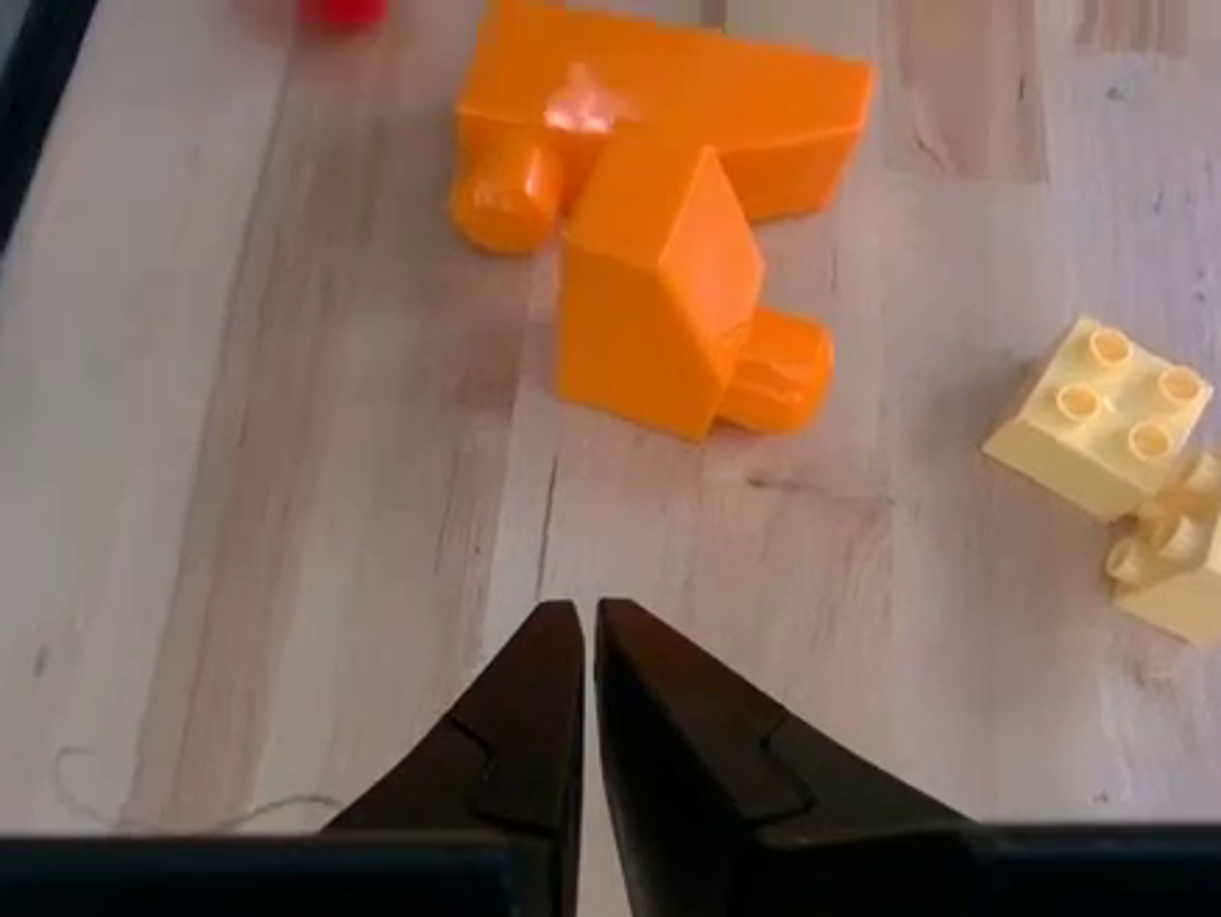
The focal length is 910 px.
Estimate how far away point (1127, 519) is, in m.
0.204
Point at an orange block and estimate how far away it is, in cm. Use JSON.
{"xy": [678, 358], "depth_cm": 18.5}
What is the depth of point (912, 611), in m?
0.200
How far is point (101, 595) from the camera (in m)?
0.207
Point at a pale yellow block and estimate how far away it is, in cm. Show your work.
Pixel: (1094, 430)
Edge pixels: (1057, 495), (1141, 350)
Span in pixels = √((1141 − 1057)² + (495 − 350)²) = 168 px
Real span ≈ 3.6 cm
Distance from the camera = focal length × real span / span in pixels = 910 × 3.6 / 168 = 19.5 cm
